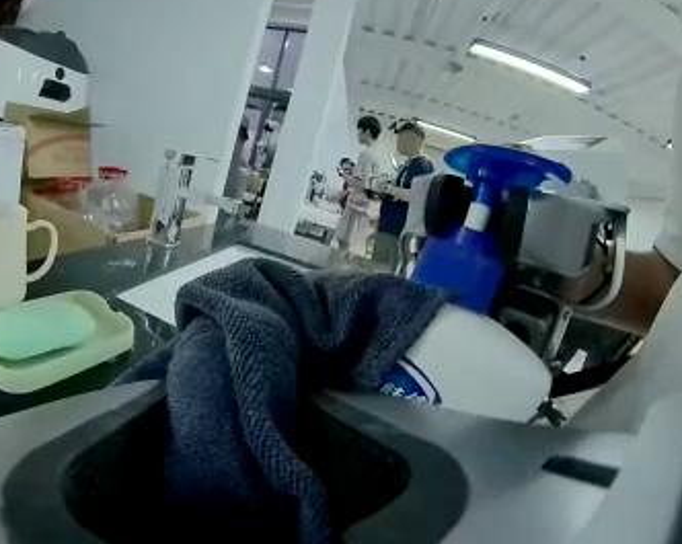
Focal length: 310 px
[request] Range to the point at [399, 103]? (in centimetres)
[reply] 456
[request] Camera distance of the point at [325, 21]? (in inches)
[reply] 66
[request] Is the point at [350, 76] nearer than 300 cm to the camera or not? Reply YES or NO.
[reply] NO
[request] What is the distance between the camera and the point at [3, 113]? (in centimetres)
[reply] 54
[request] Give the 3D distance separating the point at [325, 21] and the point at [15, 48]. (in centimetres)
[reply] 180
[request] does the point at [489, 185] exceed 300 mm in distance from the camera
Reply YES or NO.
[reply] NO
